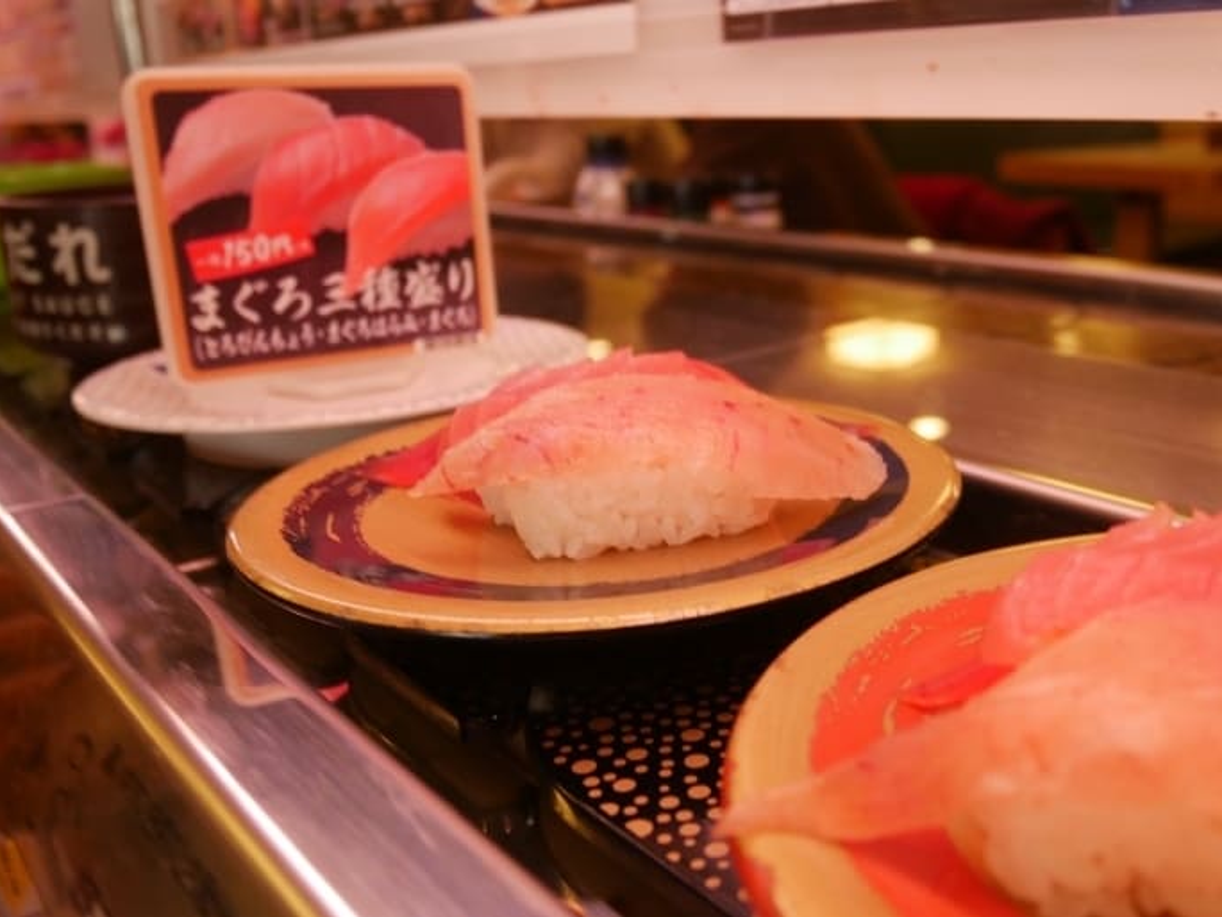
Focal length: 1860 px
- If you stretched a string from the white plate at x=311, y=415 straight to the spot at pixel x=1137, y=294, how long would it be?
- Around 294 mm, point to point.
- If you stretched a string from the gold rimmed plate at x=527, y=596 straight to the tuna nigiri sushi at x=633, y=456, how long would it be?
- Around 36 mm, point to point.
- If you stretched a string from the spot at pixel x=281, y=129 straight to the spot at pixel x=751, y=521, how long would it be?
- Around 199 mm, point to point.
- Tell me how far into the scene the white plate at x=311, y=415 sits, measured from the camera.
- Close to 473 mm.
- What distance is the spot at pixel x=751, y=521 from the camera at?
- About 380 mm.
- depth from camera for the tuna nigiri sushi at x=633, y=456
- 365 mm.
